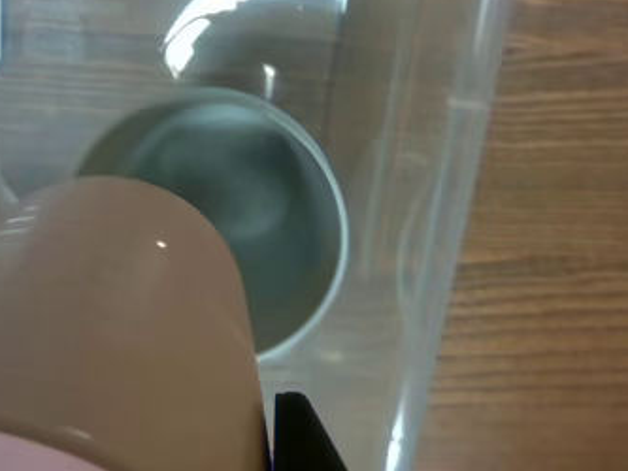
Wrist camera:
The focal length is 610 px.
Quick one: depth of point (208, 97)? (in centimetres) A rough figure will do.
Somewhere near 25 cm.
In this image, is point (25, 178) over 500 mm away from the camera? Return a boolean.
false
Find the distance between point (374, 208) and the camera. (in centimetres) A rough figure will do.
Approximately 28 cm.
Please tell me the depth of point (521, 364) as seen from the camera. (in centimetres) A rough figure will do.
The depth is 30 cm.
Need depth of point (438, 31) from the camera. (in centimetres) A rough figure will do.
Roughly 25 cm.
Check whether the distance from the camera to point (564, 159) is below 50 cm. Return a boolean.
true
